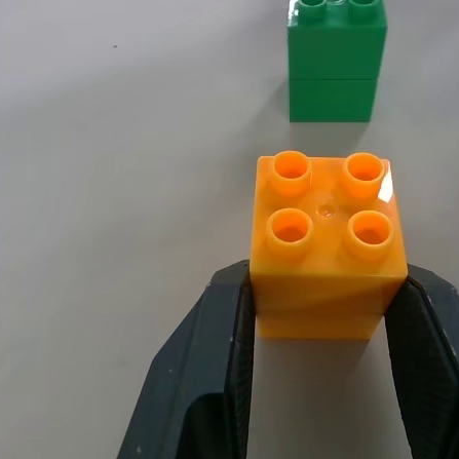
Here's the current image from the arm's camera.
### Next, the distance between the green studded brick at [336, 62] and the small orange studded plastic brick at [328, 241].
around 8.0 cm

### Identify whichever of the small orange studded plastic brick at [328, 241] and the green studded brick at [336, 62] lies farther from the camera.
the green studded brick

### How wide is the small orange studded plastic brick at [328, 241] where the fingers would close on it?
around 3.2 cm

